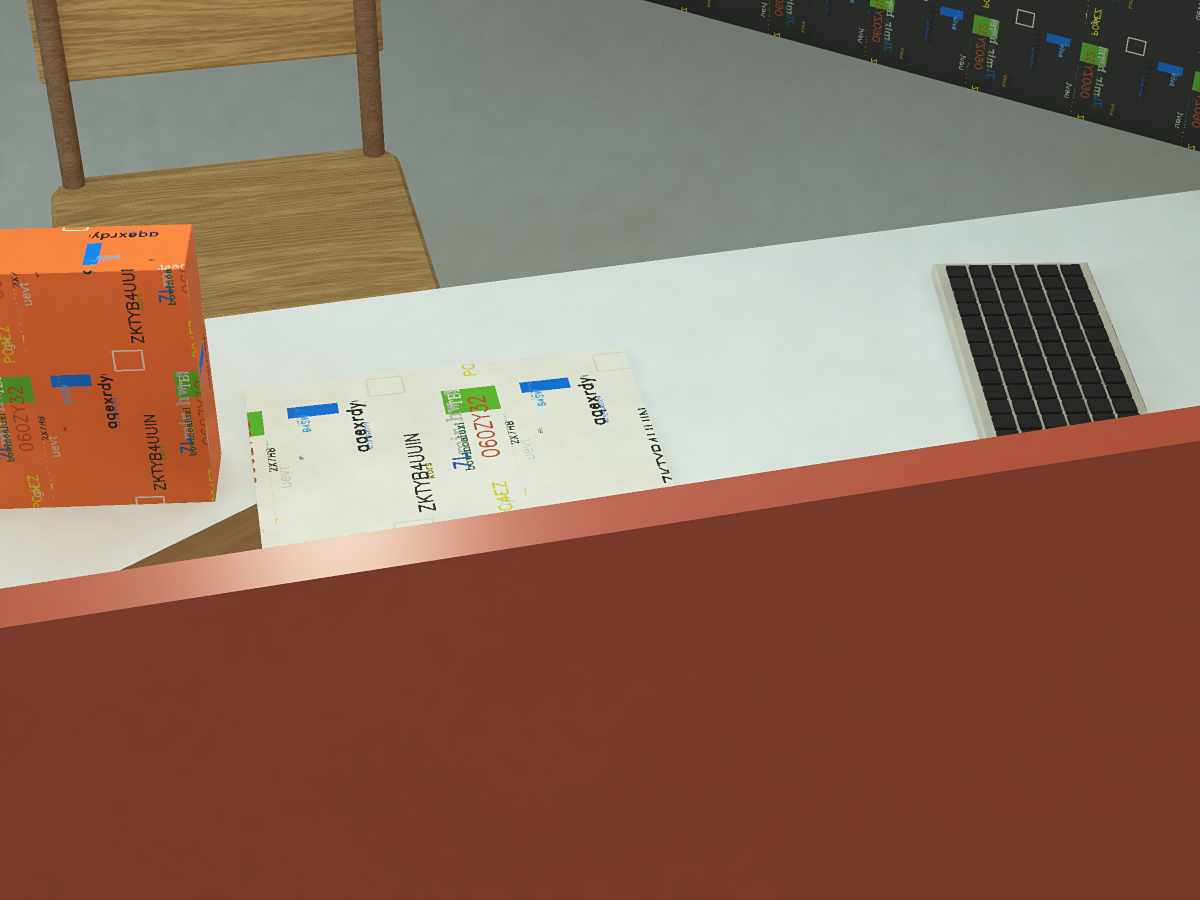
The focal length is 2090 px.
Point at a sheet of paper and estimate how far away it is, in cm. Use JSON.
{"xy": [447, 444], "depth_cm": 154.7}
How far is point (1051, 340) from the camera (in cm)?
163.9
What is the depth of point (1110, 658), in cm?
82.6
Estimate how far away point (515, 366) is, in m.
1.629
